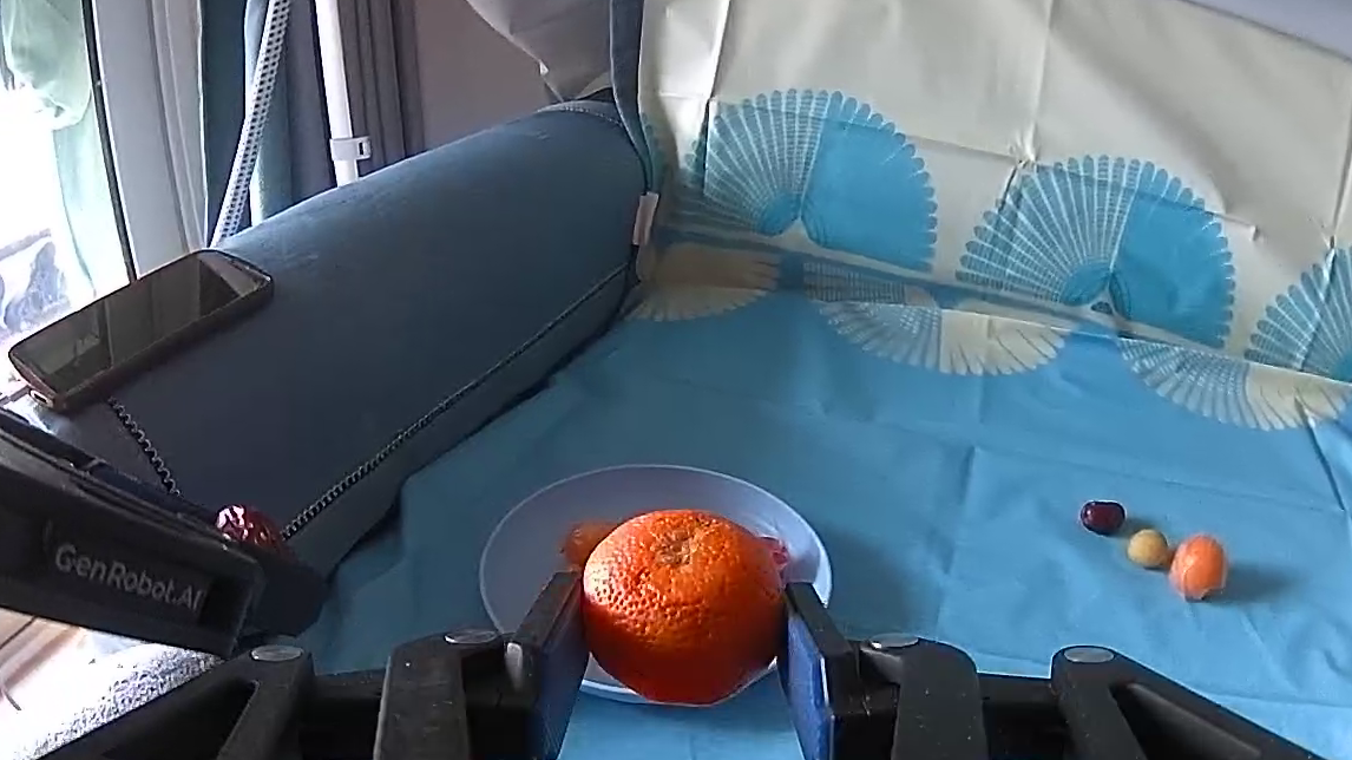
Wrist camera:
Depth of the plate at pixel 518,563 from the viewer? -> 49.7 cm
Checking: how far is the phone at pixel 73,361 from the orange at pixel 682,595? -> 41.8 cm
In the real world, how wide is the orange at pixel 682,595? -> 3.0 cm
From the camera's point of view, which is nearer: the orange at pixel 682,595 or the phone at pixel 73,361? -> the orange
